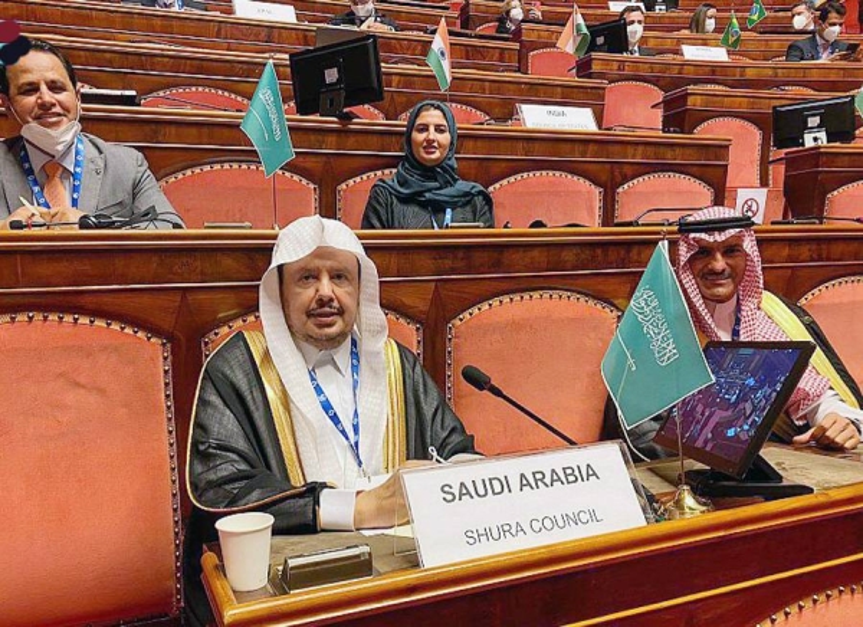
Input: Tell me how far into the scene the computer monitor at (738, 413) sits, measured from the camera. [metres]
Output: 1.688
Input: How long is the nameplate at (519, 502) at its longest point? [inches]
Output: 10.7
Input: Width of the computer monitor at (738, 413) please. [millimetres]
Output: 238
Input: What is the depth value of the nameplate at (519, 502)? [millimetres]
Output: 1440
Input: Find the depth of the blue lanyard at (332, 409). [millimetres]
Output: 1887
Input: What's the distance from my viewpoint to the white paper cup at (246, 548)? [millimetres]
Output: 1376
